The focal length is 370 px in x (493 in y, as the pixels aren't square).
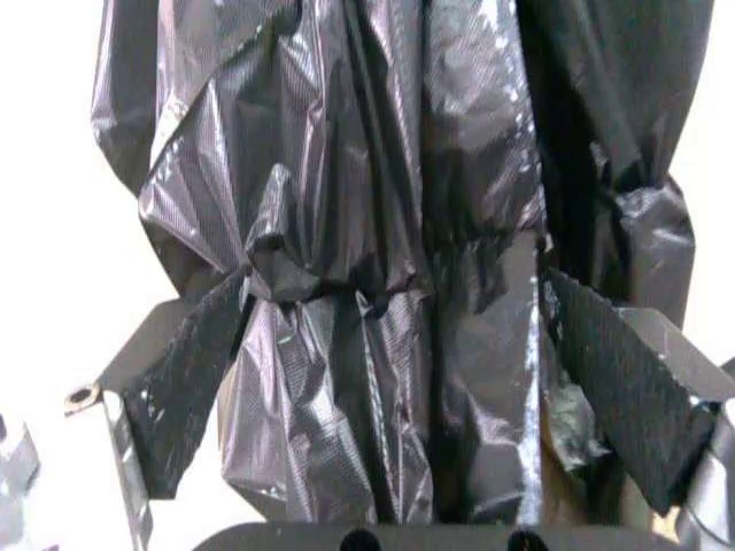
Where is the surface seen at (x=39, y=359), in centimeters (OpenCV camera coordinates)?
(-21.3, 4.0, 24.2)

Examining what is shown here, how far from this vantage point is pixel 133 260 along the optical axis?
9.16 inches

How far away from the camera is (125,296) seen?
24.1 centimetres

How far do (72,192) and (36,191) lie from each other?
17 millimetres

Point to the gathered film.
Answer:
(380, 217)

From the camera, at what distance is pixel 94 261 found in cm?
22.6

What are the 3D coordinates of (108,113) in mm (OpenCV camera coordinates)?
(-110, -53, 159)

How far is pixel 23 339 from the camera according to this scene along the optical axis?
233 mm

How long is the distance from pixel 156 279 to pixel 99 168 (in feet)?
0.199

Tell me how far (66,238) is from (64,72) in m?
0.072

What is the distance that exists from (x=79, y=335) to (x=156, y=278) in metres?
0.058

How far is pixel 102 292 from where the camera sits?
0.773 feet

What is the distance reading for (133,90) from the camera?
15.9 centimetres

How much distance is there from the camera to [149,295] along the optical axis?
24.6 centimetres

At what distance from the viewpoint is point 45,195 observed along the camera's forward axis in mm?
204
